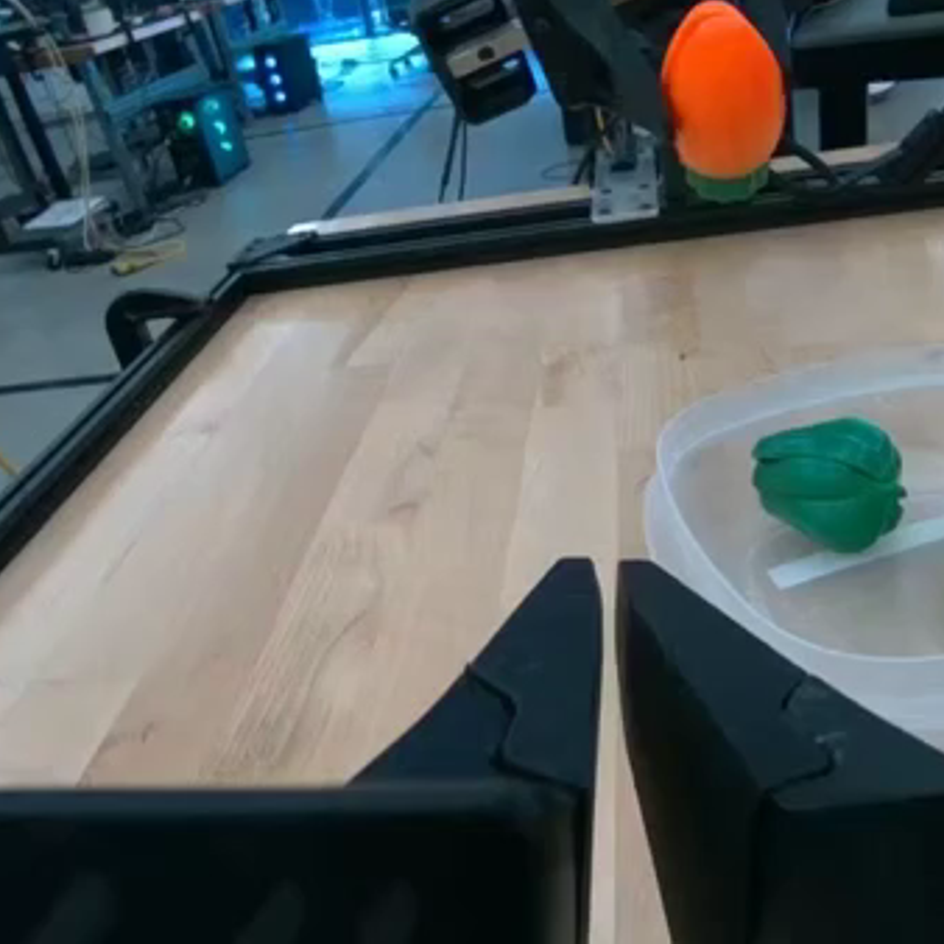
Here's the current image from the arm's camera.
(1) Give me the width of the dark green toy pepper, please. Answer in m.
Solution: 0.053
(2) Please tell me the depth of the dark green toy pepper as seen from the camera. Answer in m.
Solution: 0.332
